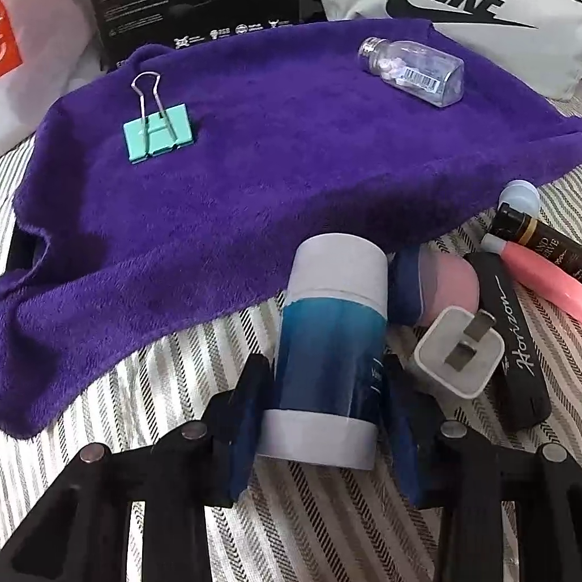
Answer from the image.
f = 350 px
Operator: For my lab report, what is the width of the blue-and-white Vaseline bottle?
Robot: 1.2 inches
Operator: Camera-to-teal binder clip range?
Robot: 7.1 inches
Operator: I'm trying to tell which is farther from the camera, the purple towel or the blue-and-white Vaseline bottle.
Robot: The purple towel
